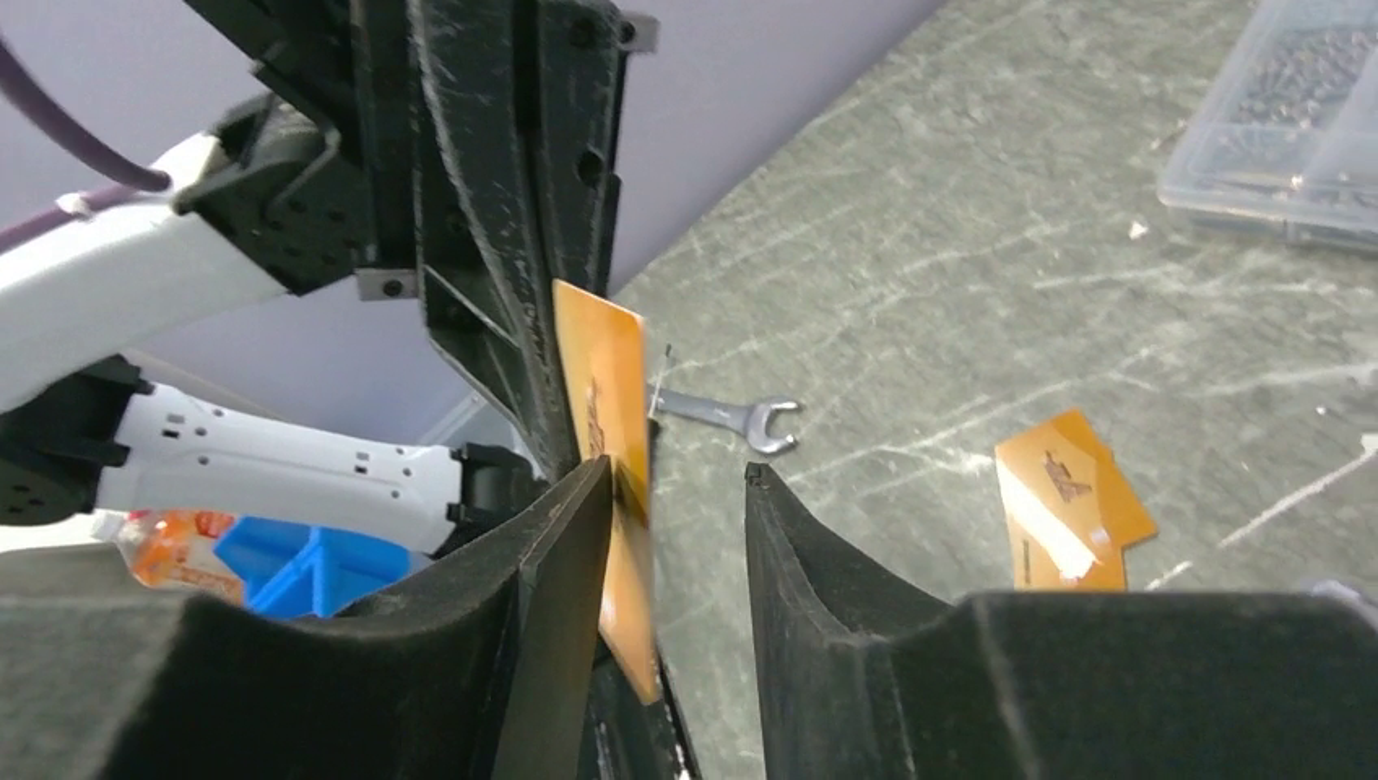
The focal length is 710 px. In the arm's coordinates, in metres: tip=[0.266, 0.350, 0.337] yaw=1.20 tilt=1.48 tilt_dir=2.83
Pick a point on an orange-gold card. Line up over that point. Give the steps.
Orange-gold card: at (1078, 519)
Going straight down, the gripper lands at: (674, 475)
Offset right in the picture: about 0.043 m
Offset up in the picture: about 0.092 m, ignoring height (the point only appears below the landing spot because of the viewpoint)
Picture right, in the arm's axes = (cos(yaw), sin(yaw)) = (cos(1.20), sin(1.20)) = (0.362, 0.932)
Picture up, in the arm's axes = (-sin(yaw), cos(yaw)) = (-0.932, 0.362)
Move = offset right * picture right + offset up * picture up = 0.043 * (0.362, 0.932) + 0.092 * (-0.932, 0.362) = (-0.070, 0.073) m
New position = tip + move = (0.266, 0.350) + (-0.070, 0.073) = (0.196, 0.423) m
Length of the move = sqrt((-0.070)^2 + 0.073^2) = 0.101 m
Lined up before the move (within 0.02 m)? 0.101 >= 0.02, so no
